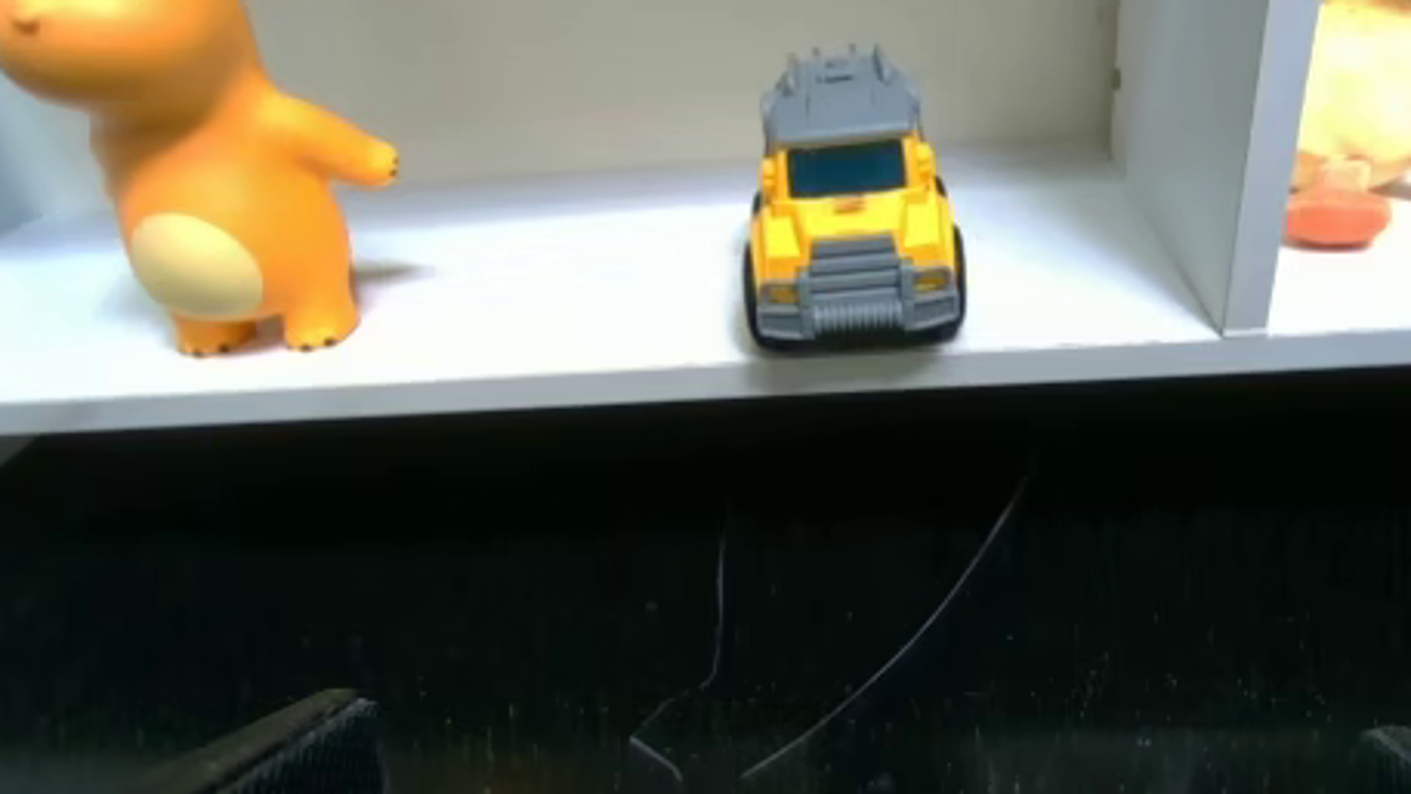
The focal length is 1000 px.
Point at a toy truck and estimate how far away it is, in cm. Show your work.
Pixel: (853, 261)
Endpoints: (754, 199), (946, 199)
Size in the image = 946 − 754 = 192 px
True size ≈ 5.3 cm
Distance from the camera = focal length × true size ÷ size in the image = 1000 × 5.3 ÷ 192 = 27.6 cm
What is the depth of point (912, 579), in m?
0.35
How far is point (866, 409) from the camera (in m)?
0.45
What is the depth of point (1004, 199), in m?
0.39
